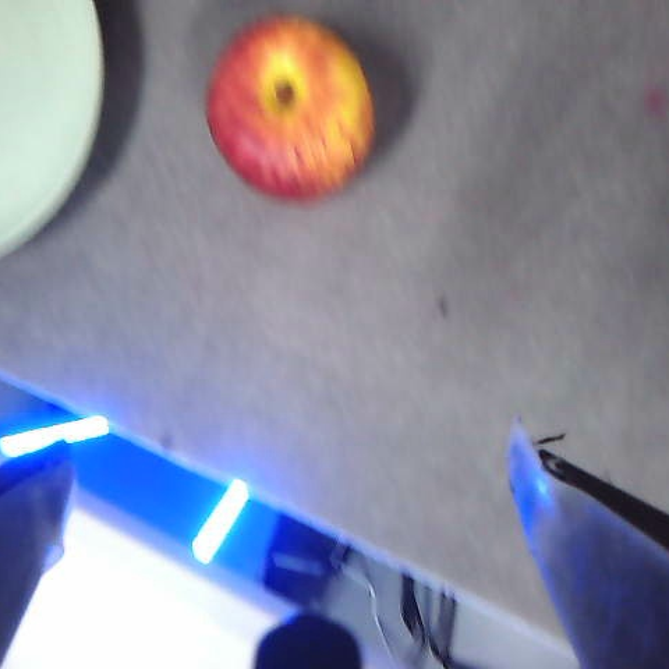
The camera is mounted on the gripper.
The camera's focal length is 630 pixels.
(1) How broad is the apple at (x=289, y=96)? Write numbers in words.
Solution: eight centimetres
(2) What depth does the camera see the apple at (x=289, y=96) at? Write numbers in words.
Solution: twenty-six centimetres
